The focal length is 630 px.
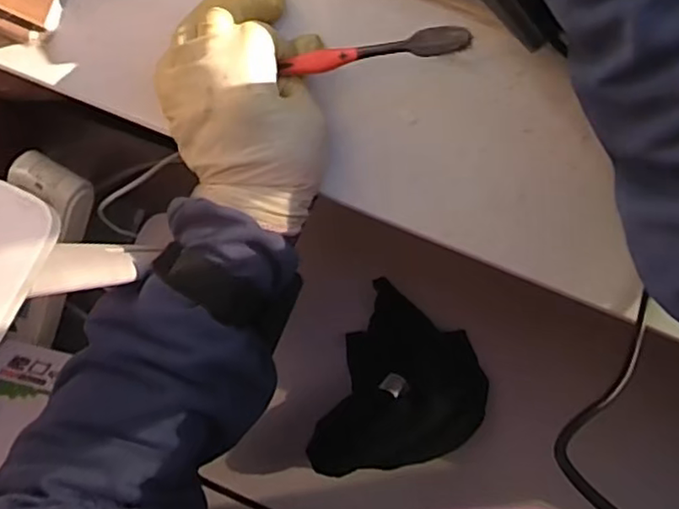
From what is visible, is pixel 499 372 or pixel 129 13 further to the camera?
pixel 499 372

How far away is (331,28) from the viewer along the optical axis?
384 millimetres

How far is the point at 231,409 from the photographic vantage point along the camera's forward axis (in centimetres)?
36.3

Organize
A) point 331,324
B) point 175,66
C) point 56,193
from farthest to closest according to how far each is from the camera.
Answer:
1. point 331,324
2. point 56,193
3. point 175,66

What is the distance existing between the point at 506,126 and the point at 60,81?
10.81 inches

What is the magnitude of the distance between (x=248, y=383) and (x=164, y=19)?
22.5 cm

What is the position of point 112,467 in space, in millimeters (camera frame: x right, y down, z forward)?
(-112, 105, 311)

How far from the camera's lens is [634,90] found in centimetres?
28.5

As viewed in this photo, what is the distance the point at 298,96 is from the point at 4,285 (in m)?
0.185

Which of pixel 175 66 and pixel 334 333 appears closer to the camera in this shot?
pixel 175 66

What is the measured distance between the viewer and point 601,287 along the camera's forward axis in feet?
1.245

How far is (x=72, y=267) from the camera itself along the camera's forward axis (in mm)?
284

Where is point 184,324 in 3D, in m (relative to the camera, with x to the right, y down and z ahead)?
(-0.081, 0.036, 0.330)

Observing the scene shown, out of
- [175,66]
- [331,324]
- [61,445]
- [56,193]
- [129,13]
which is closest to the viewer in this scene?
[61,445]

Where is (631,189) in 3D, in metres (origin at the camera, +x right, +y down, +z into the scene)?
(0.152, -0.034, 0.332)

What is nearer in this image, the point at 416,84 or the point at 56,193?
the point at 416,84

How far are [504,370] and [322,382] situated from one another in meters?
0.153

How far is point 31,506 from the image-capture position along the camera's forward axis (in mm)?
293

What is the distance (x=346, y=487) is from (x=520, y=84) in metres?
0.370

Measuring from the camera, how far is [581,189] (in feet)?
1.225

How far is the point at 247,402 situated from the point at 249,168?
0.137m

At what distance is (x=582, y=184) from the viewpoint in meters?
0.373

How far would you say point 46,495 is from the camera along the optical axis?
296 mm
